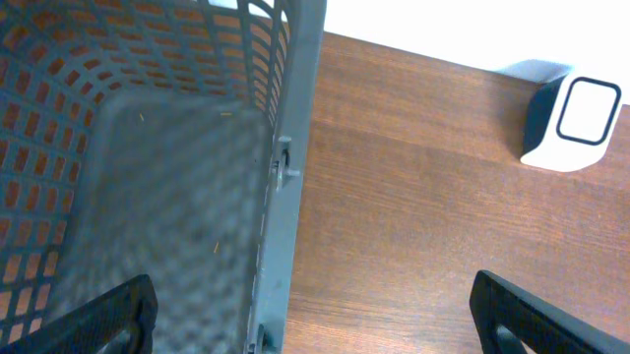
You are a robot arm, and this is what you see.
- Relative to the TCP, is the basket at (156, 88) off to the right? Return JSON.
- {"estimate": false}
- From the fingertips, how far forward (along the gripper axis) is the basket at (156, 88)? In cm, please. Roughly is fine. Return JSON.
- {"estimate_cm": 37}
